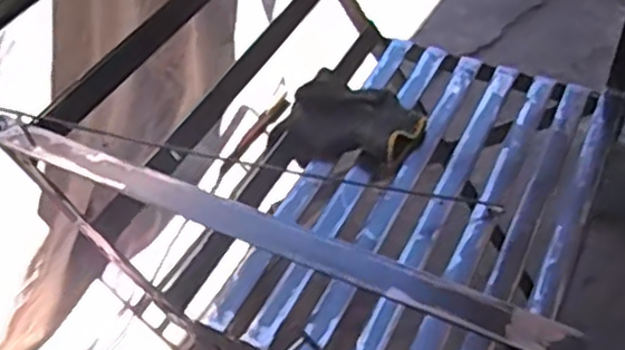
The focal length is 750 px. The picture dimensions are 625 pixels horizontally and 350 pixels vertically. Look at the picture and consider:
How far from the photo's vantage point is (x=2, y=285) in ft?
2.98

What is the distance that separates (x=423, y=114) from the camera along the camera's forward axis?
750 mm

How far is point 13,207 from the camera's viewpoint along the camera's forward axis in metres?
0.90

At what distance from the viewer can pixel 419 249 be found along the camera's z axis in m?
0.63

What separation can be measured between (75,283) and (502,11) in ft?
3.21

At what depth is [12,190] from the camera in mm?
898

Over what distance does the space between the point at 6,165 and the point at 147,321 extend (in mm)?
308

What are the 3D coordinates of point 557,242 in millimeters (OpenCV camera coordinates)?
(206, 57, 621)

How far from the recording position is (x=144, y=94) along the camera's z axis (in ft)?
3.76

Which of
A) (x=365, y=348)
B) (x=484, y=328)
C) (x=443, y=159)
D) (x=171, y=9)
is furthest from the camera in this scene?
(x=443, y=159)

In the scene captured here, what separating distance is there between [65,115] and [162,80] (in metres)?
0.61

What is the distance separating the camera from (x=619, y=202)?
3.979ft

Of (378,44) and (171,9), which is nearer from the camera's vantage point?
(171,9)

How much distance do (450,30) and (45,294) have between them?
0.95 metres

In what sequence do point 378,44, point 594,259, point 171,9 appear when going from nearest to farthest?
point 171,9, point 378,44, point 594,259

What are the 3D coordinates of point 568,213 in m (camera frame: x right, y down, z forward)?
(0.224, 0.034, 0.646)

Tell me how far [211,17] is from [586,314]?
29.40 inches

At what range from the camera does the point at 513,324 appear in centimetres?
38.8

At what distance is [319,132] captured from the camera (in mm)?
730

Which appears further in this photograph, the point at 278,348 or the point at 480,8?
the point at 480,8

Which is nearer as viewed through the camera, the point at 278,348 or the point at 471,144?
the point at 278,348

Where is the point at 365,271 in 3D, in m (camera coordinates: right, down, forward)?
(0.030, 0.054, 0.418)

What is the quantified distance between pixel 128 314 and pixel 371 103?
51.5 cm
